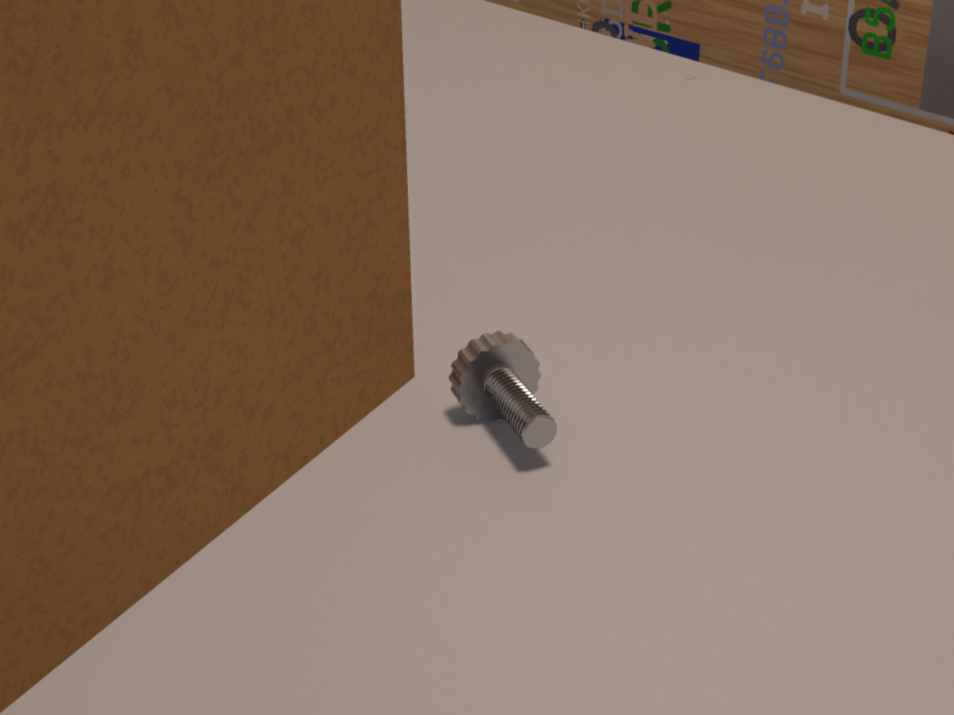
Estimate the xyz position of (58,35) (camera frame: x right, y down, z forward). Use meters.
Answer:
(-0.080, -0.061, 0.316)

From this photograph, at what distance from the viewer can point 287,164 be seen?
39.1cm

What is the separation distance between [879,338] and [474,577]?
0.162 metres

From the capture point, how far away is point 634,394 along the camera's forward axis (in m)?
0.461

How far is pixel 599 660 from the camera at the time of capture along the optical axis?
36.5 centimetres

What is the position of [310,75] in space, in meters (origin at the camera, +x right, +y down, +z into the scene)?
(-0.039, -0.066, 0.390)

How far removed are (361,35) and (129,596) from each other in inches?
5.69

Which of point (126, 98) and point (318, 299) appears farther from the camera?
point (318, 299)

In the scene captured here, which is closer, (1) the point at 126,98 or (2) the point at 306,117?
(1) the point at 126,98

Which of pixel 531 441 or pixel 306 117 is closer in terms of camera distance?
pixel 306 117

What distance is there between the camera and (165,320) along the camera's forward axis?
0.367 metres

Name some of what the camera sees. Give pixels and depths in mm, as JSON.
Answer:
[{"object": "bolt", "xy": [502, 386], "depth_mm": 435}]

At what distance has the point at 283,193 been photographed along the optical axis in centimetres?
39.3

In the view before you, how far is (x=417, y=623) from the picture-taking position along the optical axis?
1.235 ft

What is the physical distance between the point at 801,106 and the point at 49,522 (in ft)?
1.267

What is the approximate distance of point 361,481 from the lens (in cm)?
42.5

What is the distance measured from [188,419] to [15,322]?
0.066 meters

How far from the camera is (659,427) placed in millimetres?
446
